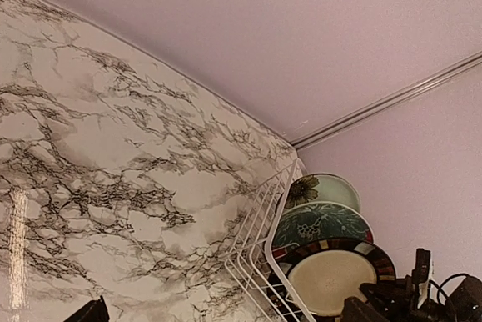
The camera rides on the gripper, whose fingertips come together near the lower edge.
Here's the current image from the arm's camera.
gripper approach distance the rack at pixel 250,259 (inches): 13.1
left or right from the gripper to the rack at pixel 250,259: right
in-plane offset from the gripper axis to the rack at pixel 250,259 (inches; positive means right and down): 2.1, 10.7
